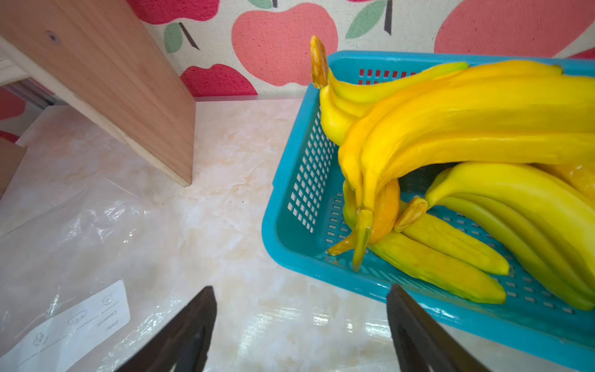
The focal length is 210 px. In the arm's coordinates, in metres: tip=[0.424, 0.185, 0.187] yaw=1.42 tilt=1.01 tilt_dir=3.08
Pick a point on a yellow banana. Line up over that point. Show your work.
Yellow banana: at (422, 262)
Where the gripper would land: (320, 307)
Gap right in the image ≈ 0.107 m
Gap up in the image ≈ 0.036 m
Image right, in the arm's axes = (cos(yaw), sin(yaw)) = (cos(1.42), sin(1.42)) = (0.150, 0.989)
Image up, in the arm's axes = (-sin(yaw), cos(yaw)) = (-0.989, 0.150)
Move = gap right * image right + gap up * image up = 0.107 * (0.150, 0.989) + 0.036 * (-0.989, 0.150) = (-0.020, 0.111) m
Goal = tip + move = (0.424, 0.185) + (-0.020, 0.111) = (0.404, 0.296) m
Distance to move = sqrt((-0.020)^2 + 0.111^2) = 0.113 m
Already lined up (within 0.02 m)? 0.113 >= 0.02, so no
